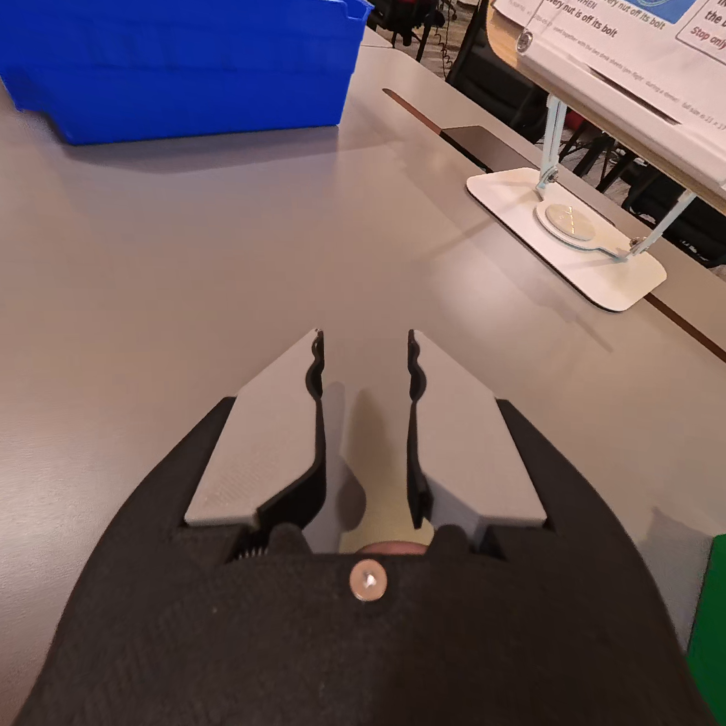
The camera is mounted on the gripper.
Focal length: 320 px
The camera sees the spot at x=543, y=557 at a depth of 6 centimeters.
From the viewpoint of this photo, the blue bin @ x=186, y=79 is 26 centimeters away.
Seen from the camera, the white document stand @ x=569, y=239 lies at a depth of 35 centimeters.
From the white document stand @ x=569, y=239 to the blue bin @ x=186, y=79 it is 39 centimeters.
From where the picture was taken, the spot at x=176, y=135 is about 29 centimeters away.
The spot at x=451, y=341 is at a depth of 24 centimeters.
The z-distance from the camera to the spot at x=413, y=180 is 35 centimeters.
